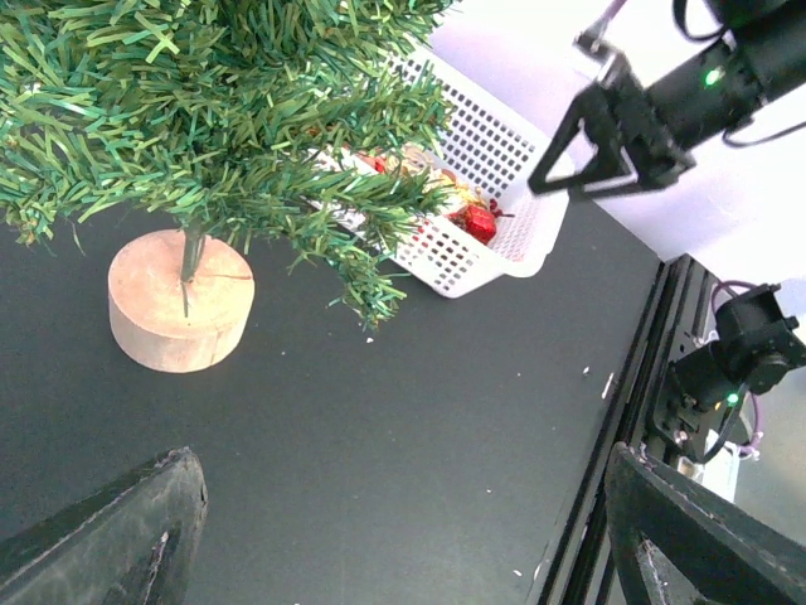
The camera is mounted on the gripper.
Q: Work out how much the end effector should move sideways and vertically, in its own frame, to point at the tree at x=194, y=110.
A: Go 9.1 cm left and 5.6 cm up.
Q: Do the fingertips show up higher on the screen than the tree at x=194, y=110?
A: No.
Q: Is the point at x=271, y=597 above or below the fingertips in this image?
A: In the image, the point at x=271, y=597 is below the fingertips.
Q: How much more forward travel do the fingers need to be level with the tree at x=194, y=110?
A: 14.9 cm in the pointing direction.
